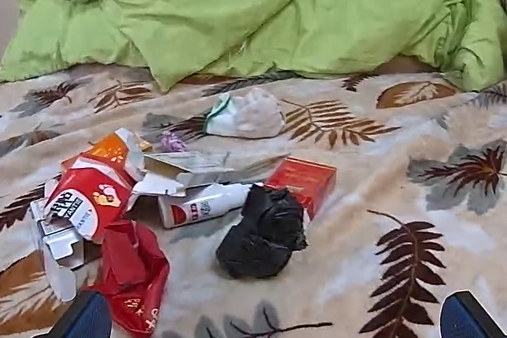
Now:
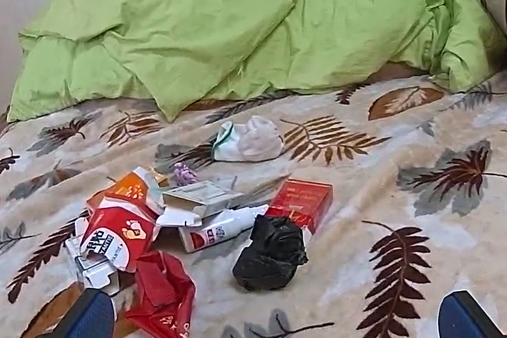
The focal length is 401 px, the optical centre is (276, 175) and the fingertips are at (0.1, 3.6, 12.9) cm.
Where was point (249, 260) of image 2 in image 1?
[237, 240]
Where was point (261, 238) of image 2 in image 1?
[254, 215]
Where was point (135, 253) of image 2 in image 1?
[104, 220]
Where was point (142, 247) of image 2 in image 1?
[114, 216]
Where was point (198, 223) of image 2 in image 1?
[181, 193]
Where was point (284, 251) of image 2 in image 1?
[280, 231]
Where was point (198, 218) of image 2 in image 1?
[182, 188]
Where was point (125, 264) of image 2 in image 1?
[92, 233]
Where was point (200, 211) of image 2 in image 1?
[184, 179]
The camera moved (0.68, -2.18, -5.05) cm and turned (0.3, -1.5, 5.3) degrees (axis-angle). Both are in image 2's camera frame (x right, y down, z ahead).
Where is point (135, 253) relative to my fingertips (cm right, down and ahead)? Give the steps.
Same point in image 1: (104, 220)
Lens distortion: large, but it has little effect on this depth
With the camera's turn undone = (104, 220) rotated by (-0.3, 1.5, -5.3) degrees = (121, 237)
Parallax in y = 237 - 253 = -16 px
Pixels from centre = 237 - 175 = 62 px
Depth = (focal length * move down - pixels from centre * move ahead) / parallax = (401 * (-2.18) - 62 * (-5.05)) / (-16) = (-874.18 - (-313.1)) / (-16) = -561.08 / (-16) = 35.1 cm
Right of the camera ≈ -13.1 cm
Down from the camera ≈ 7.2 cm
From the fingertips = (right, down, depth) - fingertips = (-13.1, 7.2, 35.1) - (0.1, 3.6, 12.9) = (-13.2, 3.6, 22.2) cm
Would closing now pinch that exact spot? no
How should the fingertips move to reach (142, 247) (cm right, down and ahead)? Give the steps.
Same point in image 1: (114, 216)
Lens distortion: too large to triangulate
Estimated depth ≈ 35.9 cm
Right of the camera ≈ -12.6 cm
Down from the camera ≈ 6.8 cm
From the fingertips = (right, down, depth) - fingertips = (-12.6, 6.8, 35.9) - (0.1, 3.6, 12.9) = (-12.7, 3.2, 23.0) cm
Would closing now pinch that exact spot? no
